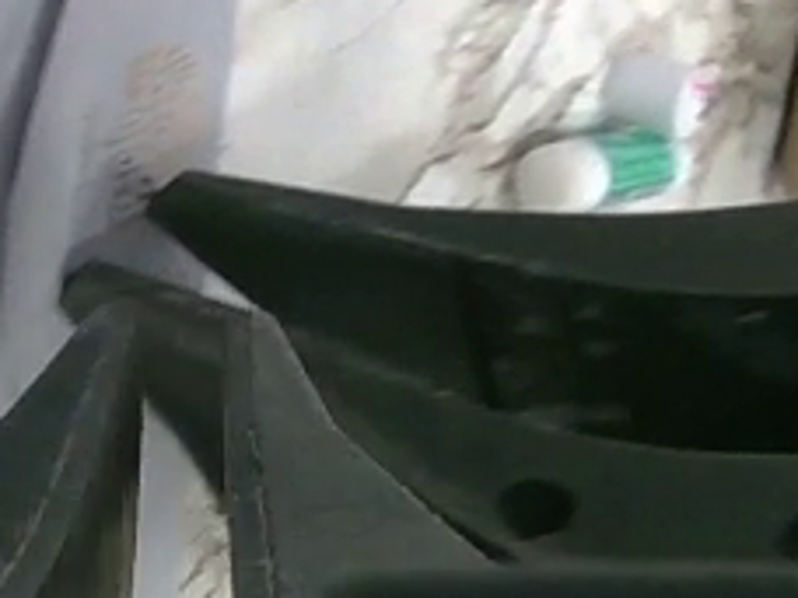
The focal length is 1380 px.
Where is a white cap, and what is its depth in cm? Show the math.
Pixel: (558, 176)
Opposite edges: (512, 174), (607, 174)
Apparent size = 607 − 512 = 95 px
Physical size ≈ 2.3 cm
Depth = focal length × physical size ÷ apparent size = 1380 × 2.3 ÷ 95 = 33.4 cm
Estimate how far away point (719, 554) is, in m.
0.14
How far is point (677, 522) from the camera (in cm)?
14.9
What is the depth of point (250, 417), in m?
0.11
